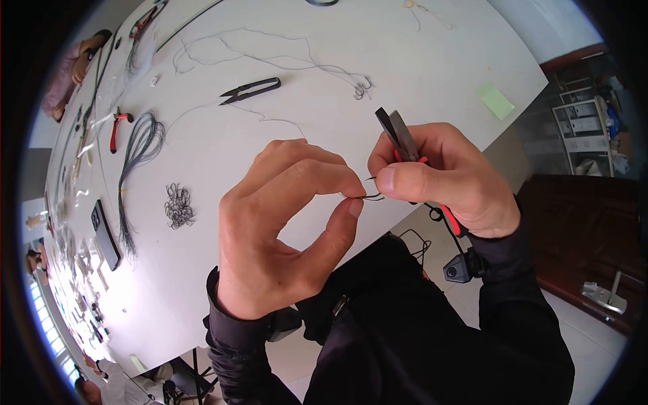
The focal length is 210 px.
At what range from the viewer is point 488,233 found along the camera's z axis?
145mm

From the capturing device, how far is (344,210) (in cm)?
12.4

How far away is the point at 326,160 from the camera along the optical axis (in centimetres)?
11.6

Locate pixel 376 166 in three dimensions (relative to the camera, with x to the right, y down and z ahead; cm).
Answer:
(2.6, -3.1, 13.2)

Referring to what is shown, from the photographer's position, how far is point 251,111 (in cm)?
25.0

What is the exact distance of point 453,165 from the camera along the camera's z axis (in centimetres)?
12.0

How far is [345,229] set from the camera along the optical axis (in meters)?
0.120

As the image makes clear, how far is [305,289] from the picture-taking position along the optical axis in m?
0.117

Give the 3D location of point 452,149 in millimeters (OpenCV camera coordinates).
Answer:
(77, -42, 118)

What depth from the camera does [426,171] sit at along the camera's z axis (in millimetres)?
101

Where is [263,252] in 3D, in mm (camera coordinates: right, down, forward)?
(-37, 19, 97)

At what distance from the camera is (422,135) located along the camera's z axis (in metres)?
0.125
